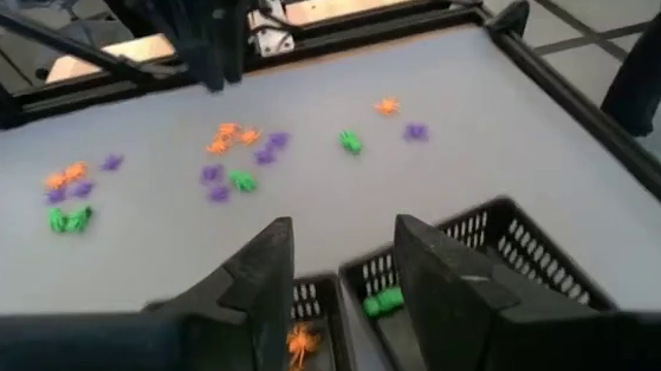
> Horizontally speaking, is the barely visible purple trinket located at x=213, y=173 right of the tool tip? True or false?
False.
> Where is the purple spider located at x=418, y=134 left-right relative to the gripper fingers, and how far?
Roughly 11.9cm to the right.
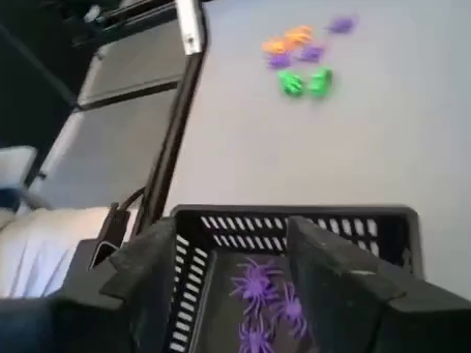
> Horizontally speaking, is the barely visible purple trinket located at x=311, y=52 right of the tool tip? True or false?
True.
> Where is the purple spider located at x=256, y=336 left-right relative to the gripper fingers, and how far?
Roughly 2.6cm to the right.
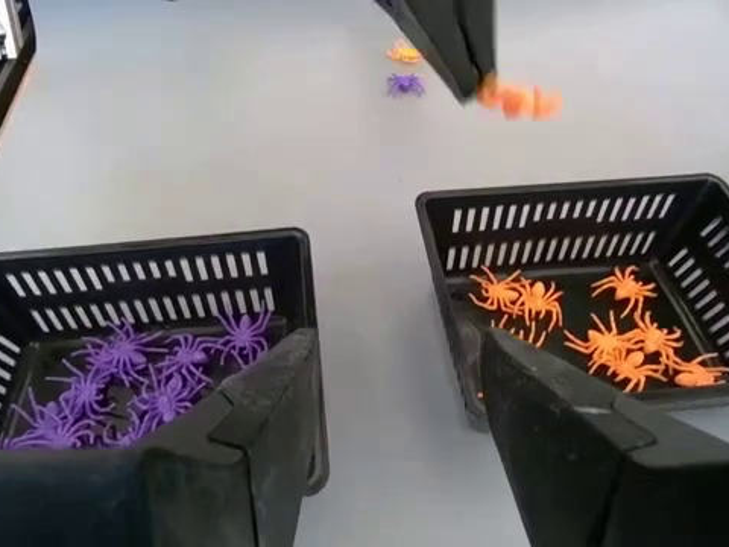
> Horizontally speaking, is the purple spider located at x=404, y=84 right of the tool tip? True or false?
True.
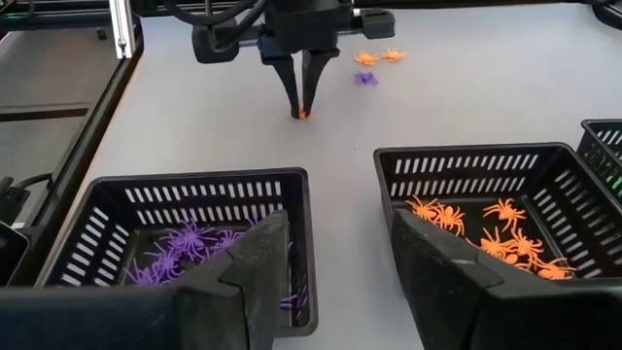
> Horizontally speaking, is the purple spider located at x=165, y=266 right of the tool tip? True or false?
False.
